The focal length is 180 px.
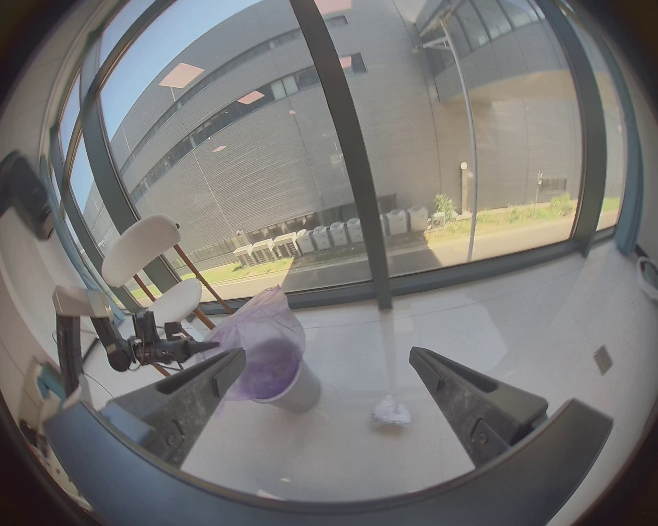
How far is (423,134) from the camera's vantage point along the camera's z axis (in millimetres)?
523

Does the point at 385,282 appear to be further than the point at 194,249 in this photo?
No

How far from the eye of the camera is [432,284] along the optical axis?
0.780m

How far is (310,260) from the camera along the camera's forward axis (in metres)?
0.923

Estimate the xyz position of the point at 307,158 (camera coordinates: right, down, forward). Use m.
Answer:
(-0.085, -0.419, 0.644)

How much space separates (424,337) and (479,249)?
0.536m

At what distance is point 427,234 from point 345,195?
1.340 feet

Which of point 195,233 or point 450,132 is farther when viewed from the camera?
point 195,233

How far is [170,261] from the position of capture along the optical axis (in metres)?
1.071

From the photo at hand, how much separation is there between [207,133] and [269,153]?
331 millimetres

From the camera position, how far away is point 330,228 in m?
0.803

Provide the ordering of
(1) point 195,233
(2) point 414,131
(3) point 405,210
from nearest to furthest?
(2) point 414,131
(3) point 405,210
(1) point 195,233

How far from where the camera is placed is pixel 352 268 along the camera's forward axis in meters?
0.902

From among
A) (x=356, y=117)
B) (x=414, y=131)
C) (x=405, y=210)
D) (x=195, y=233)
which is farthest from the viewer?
(x=195, y=233)

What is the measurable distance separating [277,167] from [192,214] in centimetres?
60.3

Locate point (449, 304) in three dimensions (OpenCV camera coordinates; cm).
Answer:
(54.5, 18.5, 69.9)

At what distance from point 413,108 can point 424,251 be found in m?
0.614

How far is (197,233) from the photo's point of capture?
923mm

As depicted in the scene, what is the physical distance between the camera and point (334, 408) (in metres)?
0.518

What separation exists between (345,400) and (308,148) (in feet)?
3.113

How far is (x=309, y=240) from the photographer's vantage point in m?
0.857

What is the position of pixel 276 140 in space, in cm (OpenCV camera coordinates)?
(-21.0, -49.5, 61.5)
